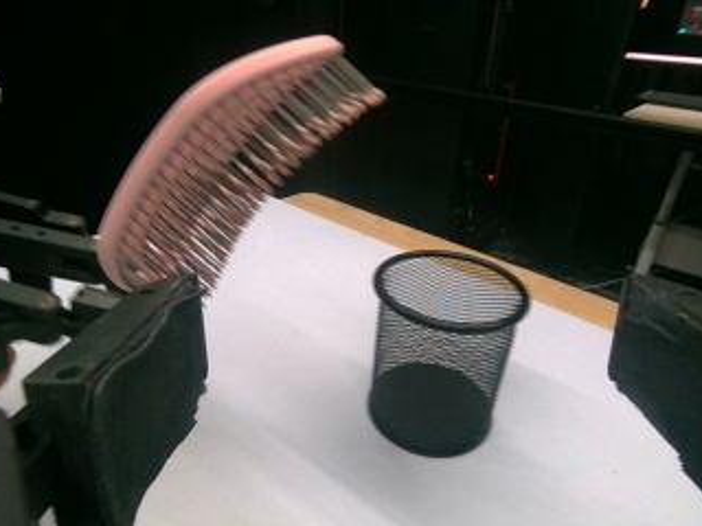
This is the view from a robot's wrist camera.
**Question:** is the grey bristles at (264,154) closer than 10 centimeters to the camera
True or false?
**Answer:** False

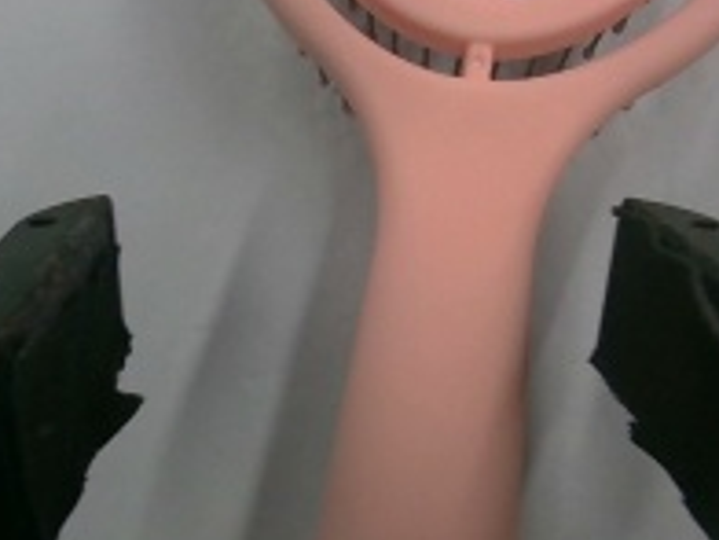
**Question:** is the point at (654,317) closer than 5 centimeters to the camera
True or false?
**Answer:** False

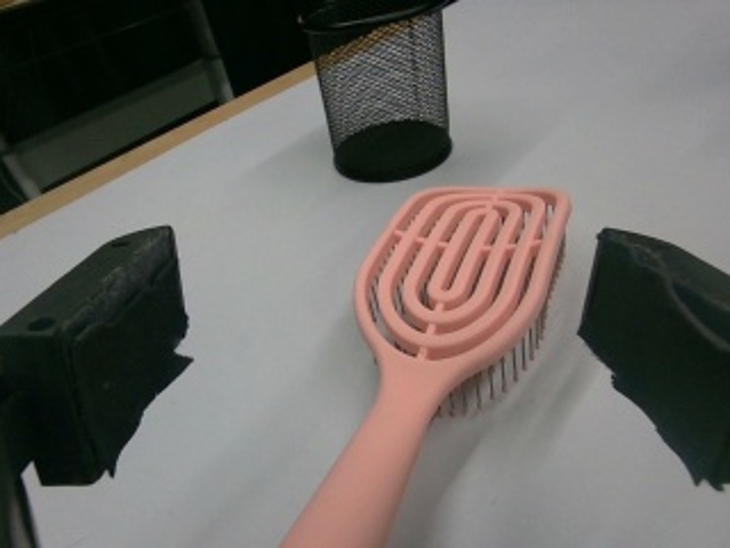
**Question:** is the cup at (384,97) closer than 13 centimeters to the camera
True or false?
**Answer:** False

